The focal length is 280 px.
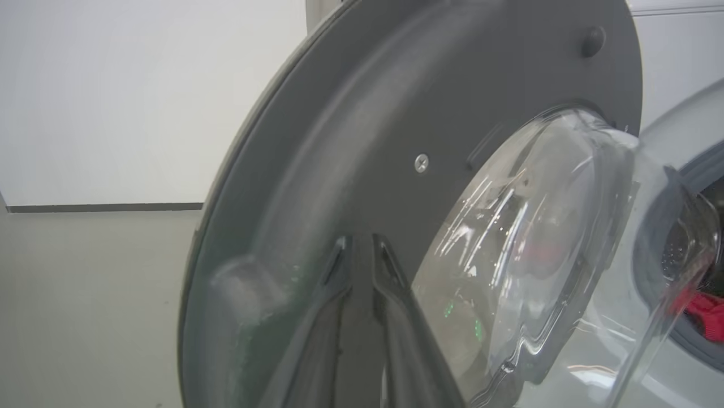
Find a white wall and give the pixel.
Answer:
[113, 84]

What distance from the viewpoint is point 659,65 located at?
0.279 metres

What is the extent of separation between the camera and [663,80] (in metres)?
0.284

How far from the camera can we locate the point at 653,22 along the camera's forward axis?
27.4cm
